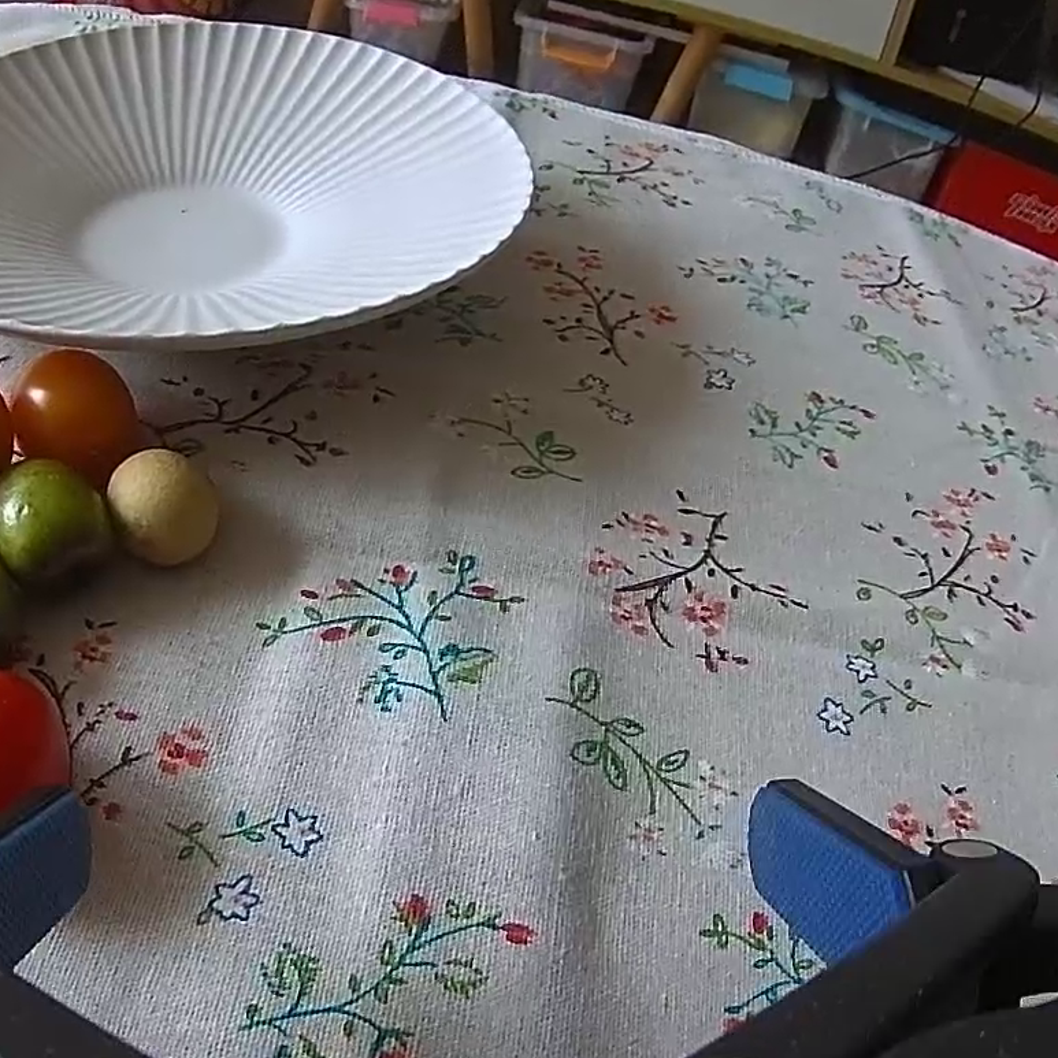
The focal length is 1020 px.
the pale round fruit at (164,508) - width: 2.3 centimetres
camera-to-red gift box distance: 109.9 centimetres
